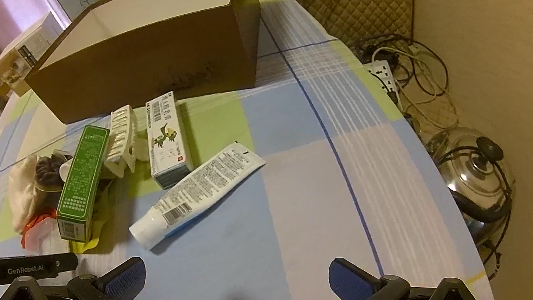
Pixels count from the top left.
(1) If the robot turns its camera a little to the right, does the green box near (77, 201) move toward the middle of the view?
Solution: no
(2) Suppose the green box near (77, 201) gets flicked horizontally so it crosses the whole picture before leaving. Does it go left or right?
Solution: right
